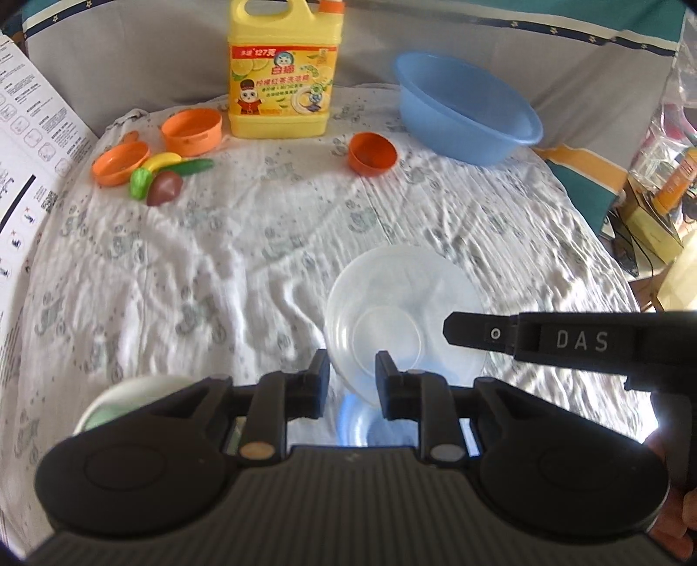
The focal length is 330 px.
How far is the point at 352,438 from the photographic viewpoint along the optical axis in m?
0.22

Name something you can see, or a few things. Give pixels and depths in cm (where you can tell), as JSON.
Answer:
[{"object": "blue basin", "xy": [466, 109], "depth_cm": 56.3}, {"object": "orange cup", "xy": [192, 131]}, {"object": "clear plastic bowl", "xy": [403, 325]}, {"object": "small orange bowl", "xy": [373, 155], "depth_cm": 41.9}, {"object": "orange toy pan", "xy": [120, 163], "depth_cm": 35.9}, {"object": "yellow detergent jug", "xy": [283, 74], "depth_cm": 35.8}]

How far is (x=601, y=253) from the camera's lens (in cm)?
42.7

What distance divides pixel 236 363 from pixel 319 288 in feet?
0.34

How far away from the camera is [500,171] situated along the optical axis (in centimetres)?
48.3

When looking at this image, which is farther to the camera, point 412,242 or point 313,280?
point 412,242

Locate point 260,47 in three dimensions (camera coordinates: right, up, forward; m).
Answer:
(-0.114, 0.292, 0.320)

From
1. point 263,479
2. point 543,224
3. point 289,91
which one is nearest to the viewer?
point 263,479

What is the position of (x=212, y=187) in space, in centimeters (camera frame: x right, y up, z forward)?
(-16.9, 11.2, 35.8)

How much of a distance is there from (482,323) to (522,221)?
34.9cm

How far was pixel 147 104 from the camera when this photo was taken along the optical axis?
460 millimetres

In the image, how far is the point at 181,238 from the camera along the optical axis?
12.09 inches

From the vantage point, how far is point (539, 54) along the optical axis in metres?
0.46

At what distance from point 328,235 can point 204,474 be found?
30.7cm

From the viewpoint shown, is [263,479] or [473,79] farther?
[473,79]

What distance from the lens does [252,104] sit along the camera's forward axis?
385 mm

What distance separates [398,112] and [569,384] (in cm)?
49.8

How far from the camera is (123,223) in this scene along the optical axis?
31.1 centimetres
